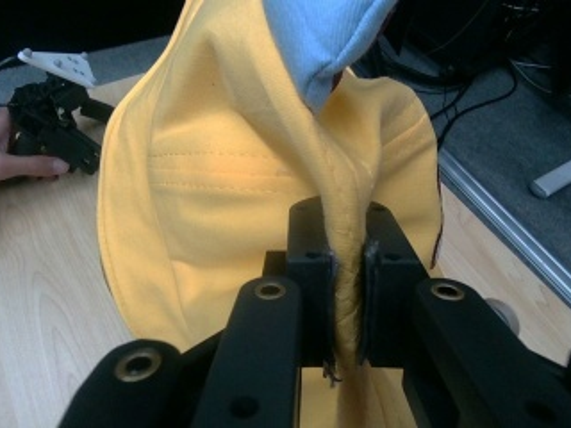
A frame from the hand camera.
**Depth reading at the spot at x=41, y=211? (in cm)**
43.8

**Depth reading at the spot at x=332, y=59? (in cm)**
8.6

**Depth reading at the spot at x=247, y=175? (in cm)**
12.9

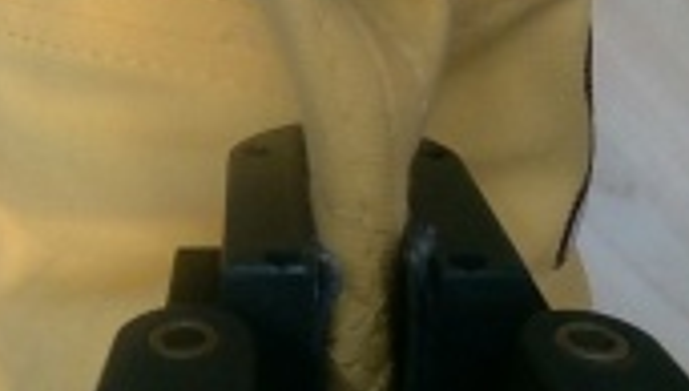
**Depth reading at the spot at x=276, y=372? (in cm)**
8.1

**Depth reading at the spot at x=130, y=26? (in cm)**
12.7

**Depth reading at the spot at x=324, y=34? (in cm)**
9.2

